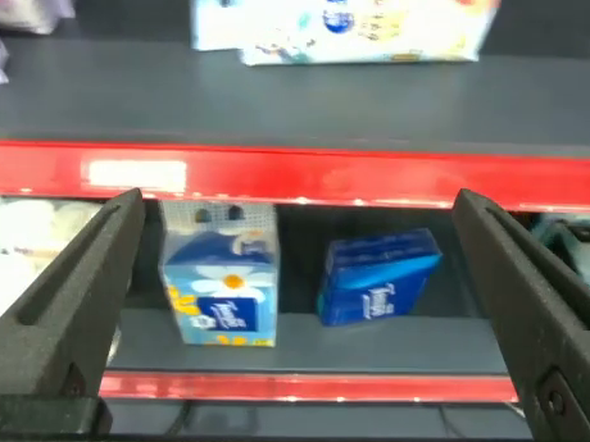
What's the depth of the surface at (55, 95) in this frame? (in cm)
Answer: 31.8 cm
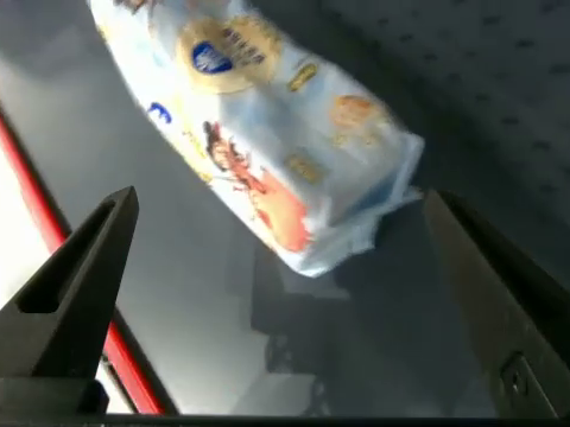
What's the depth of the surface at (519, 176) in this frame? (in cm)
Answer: 29.0 cm
